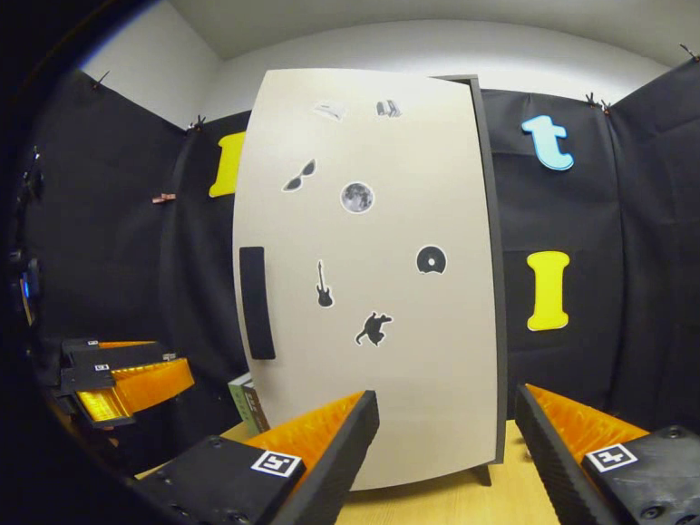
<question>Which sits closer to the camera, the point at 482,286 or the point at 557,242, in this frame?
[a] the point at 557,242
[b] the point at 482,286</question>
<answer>b</answer>
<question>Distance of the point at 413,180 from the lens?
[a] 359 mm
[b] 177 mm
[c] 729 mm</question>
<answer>a</answer>
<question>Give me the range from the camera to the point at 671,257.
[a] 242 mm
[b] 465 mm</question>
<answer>b</answer>
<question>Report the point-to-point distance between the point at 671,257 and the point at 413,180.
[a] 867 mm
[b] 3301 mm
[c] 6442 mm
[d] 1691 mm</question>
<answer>a</answer>
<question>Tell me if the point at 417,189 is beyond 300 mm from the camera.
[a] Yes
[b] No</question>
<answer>a</answer>
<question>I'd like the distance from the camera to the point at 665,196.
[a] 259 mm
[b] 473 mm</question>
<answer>b</answer>
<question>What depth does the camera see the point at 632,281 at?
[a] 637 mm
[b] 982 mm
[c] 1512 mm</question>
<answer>a</answer>
